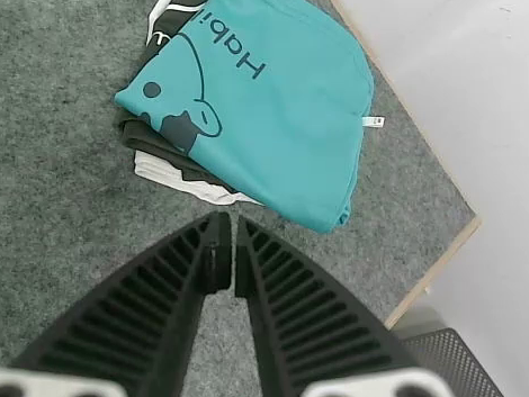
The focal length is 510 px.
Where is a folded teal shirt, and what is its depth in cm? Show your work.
Position in the image: (266, 93)
Edge pixels: (181, 29), (357, 156)
Size in pixels = sqrt((357 - 181)^2 + (156 - 29)^2) = 217 px
Real size ≈ 13.9 cm
Distance from the camera = focal length * real size / size in pixels = 510 * 13.9 / 217 = 32.7 cm
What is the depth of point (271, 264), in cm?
10.9
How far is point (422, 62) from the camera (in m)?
0.504
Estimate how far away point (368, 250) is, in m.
0.390
